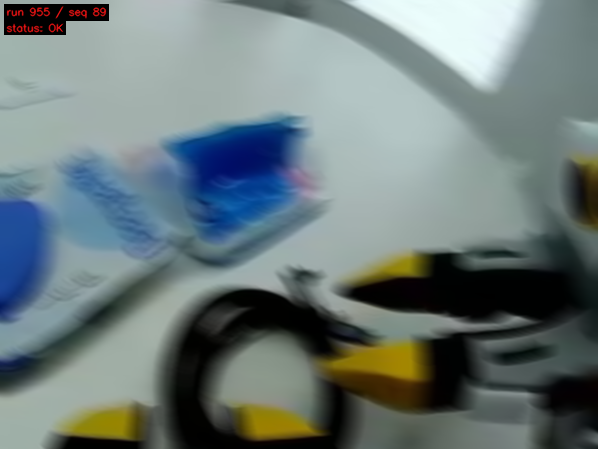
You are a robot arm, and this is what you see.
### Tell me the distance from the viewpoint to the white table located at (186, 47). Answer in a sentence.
Seen from the camera, the white table located at (186, 47) lies at a depth of 41.8 cm.

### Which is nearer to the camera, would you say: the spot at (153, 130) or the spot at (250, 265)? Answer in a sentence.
Weighing the spot at (153, 130) against the spot at (250, 265) for camera distance, the nearer is the spot at (250, 265).

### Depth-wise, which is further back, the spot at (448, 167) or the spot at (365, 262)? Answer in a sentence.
Comparing the spot at (365, 262) and the spot at (448, 167), the more distant object is the spot at (448, 167).

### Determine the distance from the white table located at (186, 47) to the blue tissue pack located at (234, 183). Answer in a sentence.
The white table located at (186, 47) and the blue tissue pack located at (234, 183) are 30.7 cm apart.

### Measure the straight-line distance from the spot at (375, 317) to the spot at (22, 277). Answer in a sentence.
The spot at (22, 277) lies at a distance from the spot at (375, 317) of about 22.5 cm.

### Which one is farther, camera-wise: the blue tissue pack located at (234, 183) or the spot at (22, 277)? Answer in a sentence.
Seen from the camera, of the blue tissue pack located at (234, 183) and the spot at (22, 277) the further one is the blue tissue pack located at (234, 183).

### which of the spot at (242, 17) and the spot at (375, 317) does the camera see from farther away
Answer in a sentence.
Given the spot at (242, 17) and the spot at (375, 317), the farther one from the lens is the spot at (242, 17).

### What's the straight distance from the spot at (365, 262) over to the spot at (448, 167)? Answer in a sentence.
Going straight from the spot at (365, 262) to the spot at (448, 167) covers 32.0 cm.

